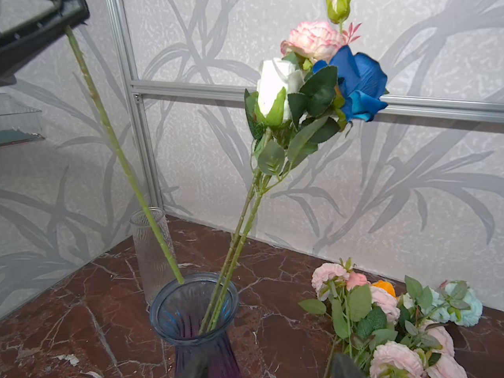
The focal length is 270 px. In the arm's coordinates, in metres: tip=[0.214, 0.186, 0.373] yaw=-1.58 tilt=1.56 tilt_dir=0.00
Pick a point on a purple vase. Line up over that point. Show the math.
Purple vase: pixel (180, 303)
Spot straight below the gripper: below the image
Offset right in the image ≈ -0.113 m
Offset up in the image ≈ 0.195 m
Image right, in the arm's axes = (cos(yaw), sin(yaw)) = (cos(-1.58), sin(-1.58)) = (-0.009, -1.000)
Image up, in the arm's axes = (-sin(yaw), cos(yaw)) = (1.000, -0.009)
Move = offset right · image right + offset up · image up = -0.113 · (-0.009, -1.000) + 0.195 · (1.000, -0.009) = (0.196, 0.111) m
New position = tip + move = (0.214, 0.186) + (0.196, 0.111) = (0.410, 0.297) m
Length of the move = √(0.196² + 0.111²) = 0.225 m
Lined up before moving (within 0.02 m)? 0.225 ≥ 0.02, so no
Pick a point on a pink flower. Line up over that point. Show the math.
Pink flower: pixel (315, 40)
Spot straight below the gripper: below the image
Offset right in the image ≈ 0.053 m
Offset up in the image ≈ 0.244 m
Image right, in the arm's axes = (cos(yaw), sin(yaw)) = (cos(-1.58), sin(-1.58)) = (-0.009, -1.000)
Image up, in the arm's axes = (-sin(yaw), cos(yaw)) = (1.000, -0.009)
Move = offset right · image right + offset up · image up = 0.053 · (-0.009, -1.000) + 0.244 · (1.000, -0.009) = (0.244, -0.055) m
New position = tip + move = (0.214, 0.186) + (0.244, -0.055) = (0.458, 0.131) m
Length of the move = √(0.244² + (-0.055)²) = 0.250 m
Lined up before moving (within 0.02 m)? 0.250 ≥ 0.02, so no
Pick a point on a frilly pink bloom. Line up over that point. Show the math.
Frilly pink bloom: pixel (394, 354)
Spot straight below the gripper: below the image
Offset right in the image ≈ 0.187 m
Offset up in the image ≈ 0.205 m
Image right, in the arm's axes = (cos(yaw), sin(yaw)) = (cos(-1.58), sin(-1.58)) = (-0.009, -1.000)
Image up, in the arm's axes = (-sin(yaw), cos(yaw)) = (1.000, -0.009)
Move = offset right · image right + offset up · image up = 0.187 · (-0.009, -1.000) + 0.205 · (1.000, -0.009) = (0.203, -0.189) m
New position = tip + move = (0.214, 0.186) + (0.203, -0.189) = (0.417, -0.003) m
Length of the move = √(0.203² + (-0.189)²) = 0.277 m
Lined up before moving (within 0.02 m)? 0.277 ≥ 0.02, so no
